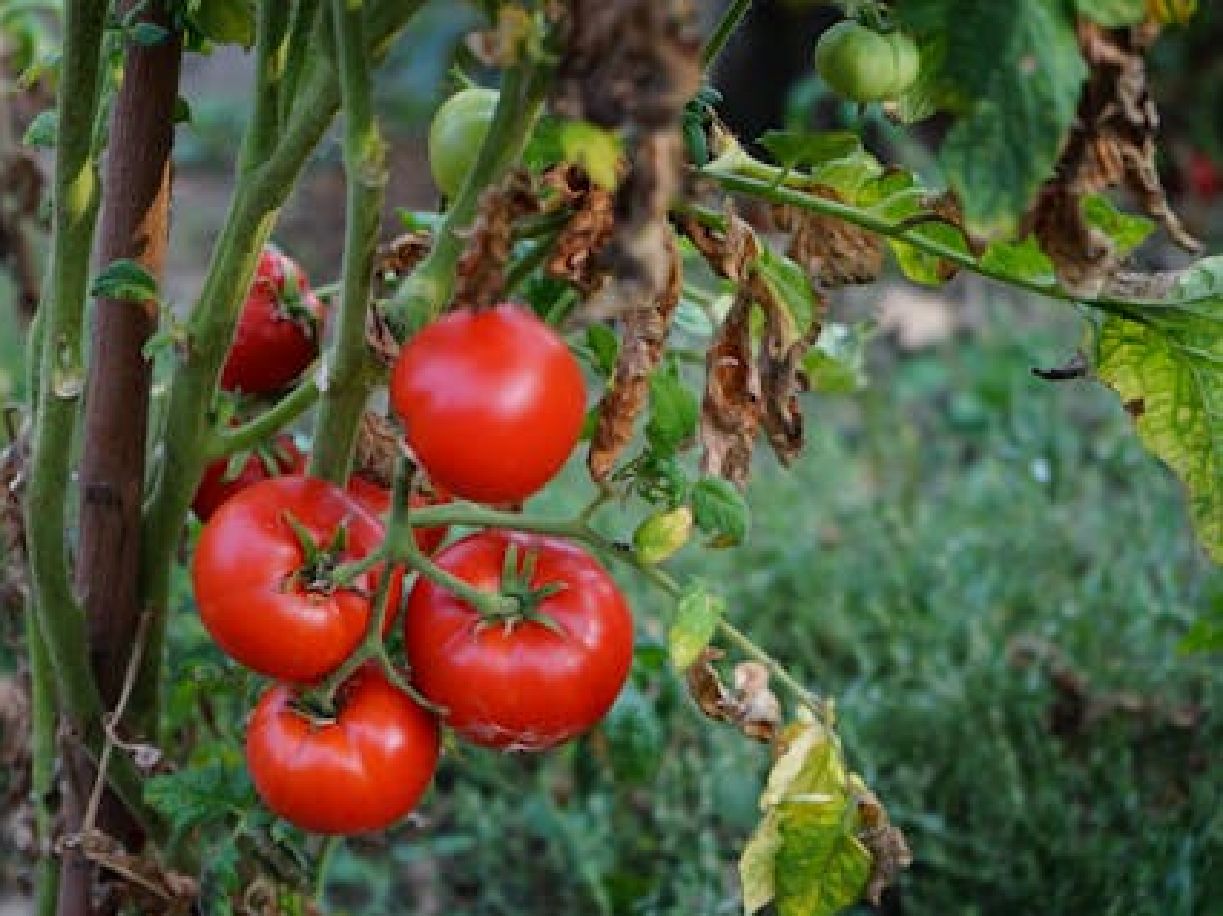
Query: How far into the scene is the red tomato near (521, 650), counting from the camera? (Unit: cm)
Result: 91 cm
Query: Roughly how far is the tomato cluster near (457, 610) from the red tomato near (521, 650) in the actual scene? (Unit: cm)
Result: 3 cm
Query: What is the depth value of the wilted leaf near (633, 371)? (Unit: cm)
Result: 91 cm
Query: What's the depth to the unripe green tomato near (460, 136)? (Unit: cm)
Result: 91 cm
Query: Work out how far the tomato cluster is from the camera's viewpoint. (Unit: cm)
Result: 92 cm
Query: Compute the norm of the vector from the spot at (1218, 323) to the wilted leaf near (633, 371). (Unit: cm)
Result: 20 cm
Query: Camera-to-spot at (1060, 222) range? (Unit: cm)
Result: 84 cm
Query: Given the spot at (1218, 323) and the spot at (589, 50), return the one closer to the camera.
Result: the spot at (589, 50)
